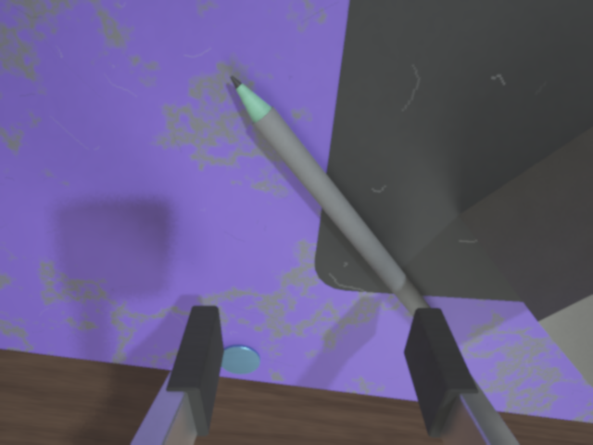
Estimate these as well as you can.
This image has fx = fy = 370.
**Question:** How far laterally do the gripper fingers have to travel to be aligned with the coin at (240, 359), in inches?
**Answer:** Left: 1.4 in

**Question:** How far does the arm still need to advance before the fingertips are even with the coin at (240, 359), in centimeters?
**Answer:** Approx. 2.3 cm

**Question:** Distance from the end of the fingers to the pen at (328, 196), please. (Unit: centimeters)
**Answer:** Approx. 5.0 cm

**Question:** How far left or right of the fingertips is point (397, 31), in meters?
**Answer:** Right: 0.023 m

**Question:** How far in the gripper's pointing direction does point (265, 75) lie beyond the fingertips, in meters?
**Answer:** Approx. 0.029 m

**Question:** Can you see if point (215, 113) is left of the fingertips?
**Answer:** Yes

